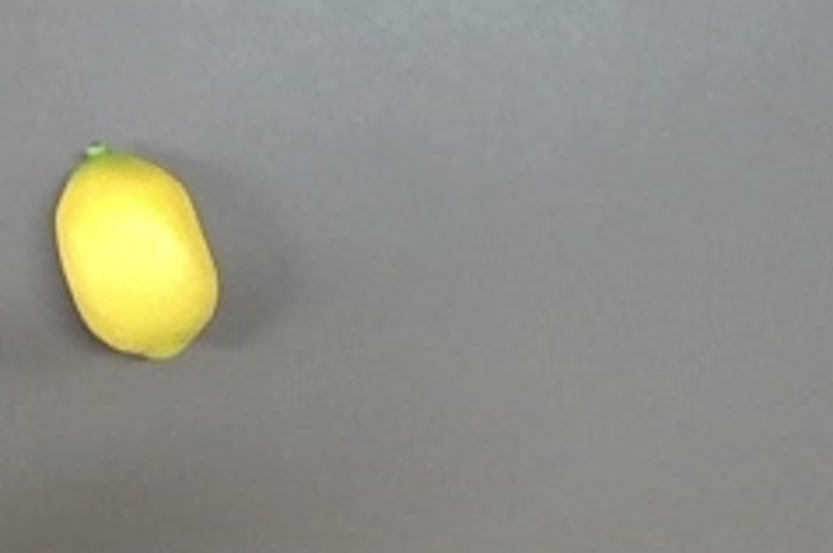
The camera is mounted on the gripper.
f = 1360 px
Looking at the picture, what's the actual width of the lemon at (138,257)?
Around 0.060 m
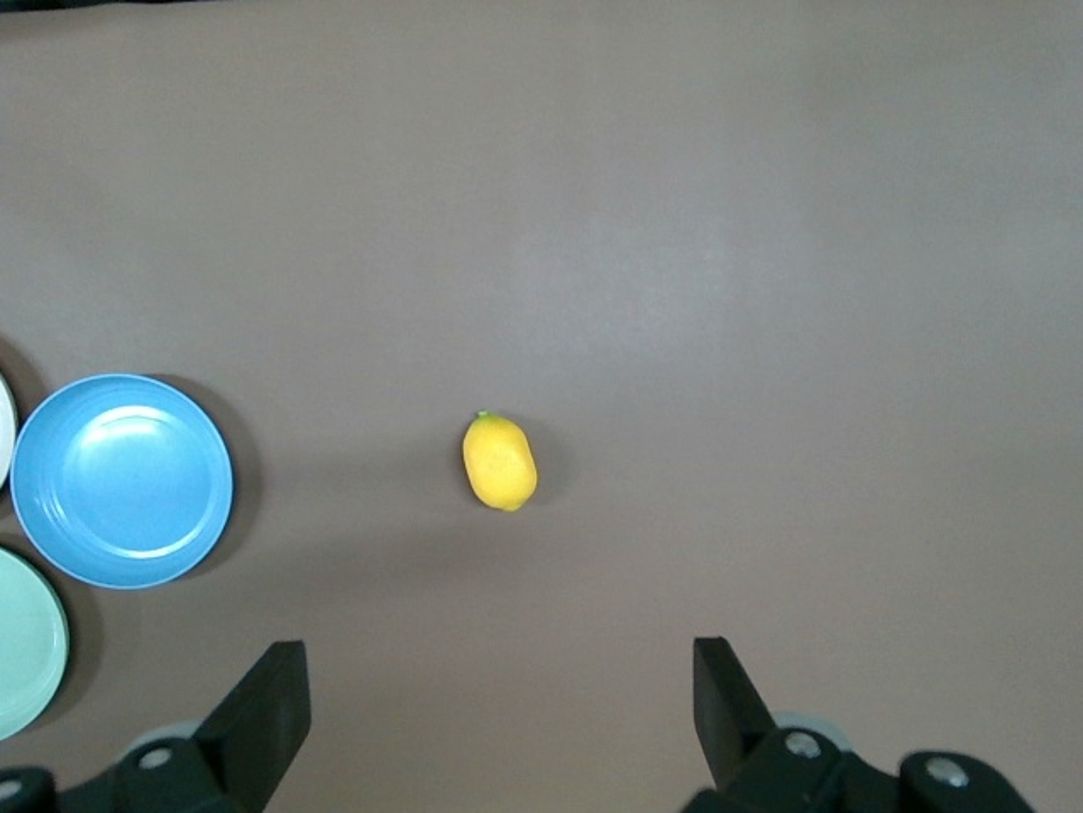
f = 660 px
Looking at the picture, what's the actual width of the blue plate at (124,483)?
Around 0.192 m
